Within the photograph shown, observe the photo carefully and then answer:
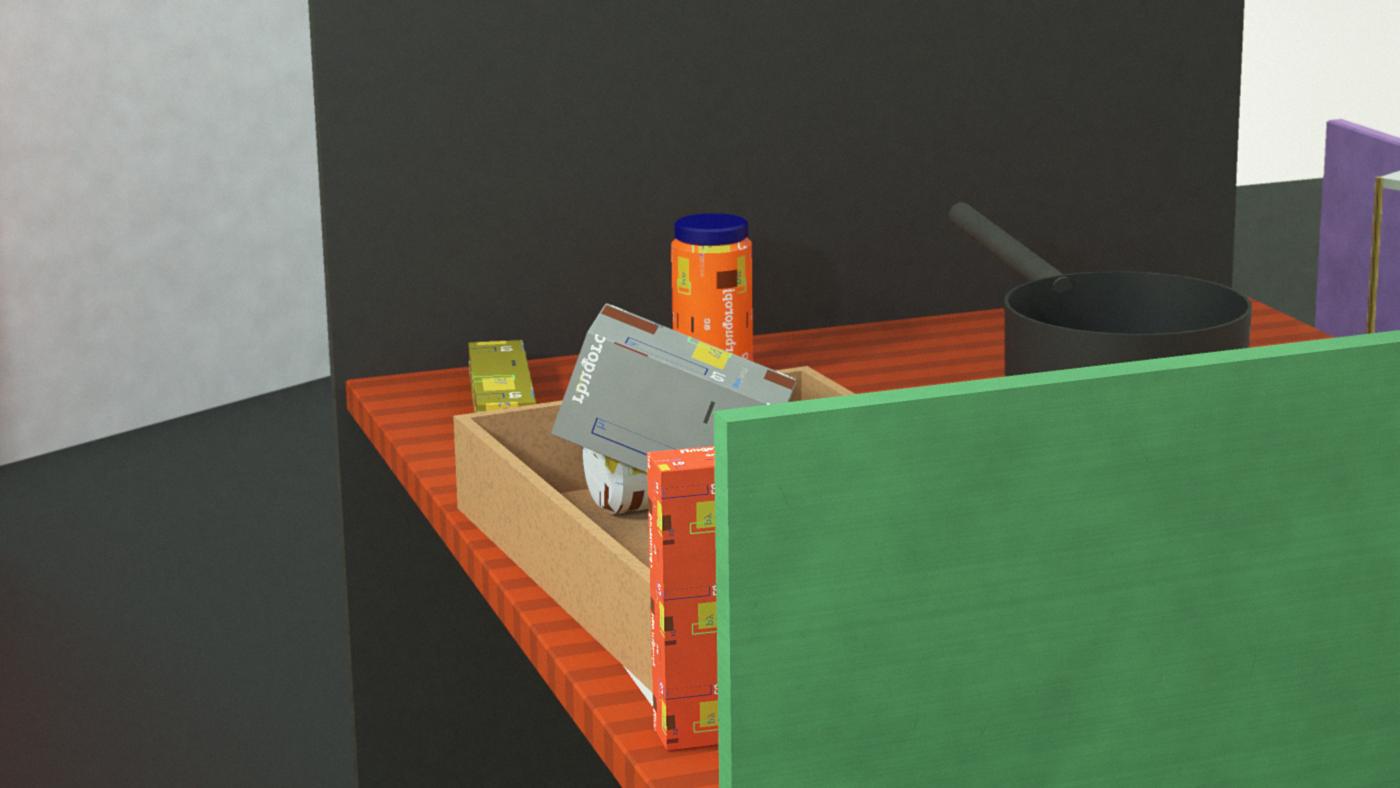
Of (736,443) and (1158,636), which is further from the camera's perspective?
(1158,636)

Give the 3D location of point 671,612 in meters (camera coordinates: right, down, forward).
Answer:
(-0.017, 0.131, 1.567)

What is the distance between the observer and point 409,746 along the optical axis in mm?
2480

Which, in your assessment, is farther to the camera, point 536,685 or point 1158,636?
point 536,685

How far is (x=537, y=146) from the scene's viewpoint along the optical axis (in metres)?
2.358

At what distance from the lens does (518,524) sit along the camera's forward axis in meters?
1.887

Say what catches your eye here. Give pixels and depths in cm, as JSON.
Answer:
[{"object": "jar", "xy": [713, 281], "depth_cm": 226.8}]

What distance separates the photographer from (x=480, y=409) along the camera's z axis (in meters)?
2.163

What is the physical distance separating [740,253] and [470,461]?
402 mm

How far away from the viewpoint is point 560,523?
180.0cm

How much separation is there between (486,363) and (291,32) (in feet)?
10.528

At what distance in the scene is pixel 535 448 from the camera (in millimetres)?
2024

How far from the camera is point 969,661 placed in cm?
139.1

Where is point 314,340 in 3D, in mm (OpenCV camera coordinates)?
(-816, -113, 5537)

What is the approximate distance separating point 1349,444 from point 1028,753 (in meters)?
0.244

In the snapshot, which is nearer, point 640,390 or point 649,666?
point 649,666

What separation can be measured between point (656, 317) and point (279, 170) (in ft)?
10.102

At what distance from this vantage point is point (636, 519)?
6.503ft
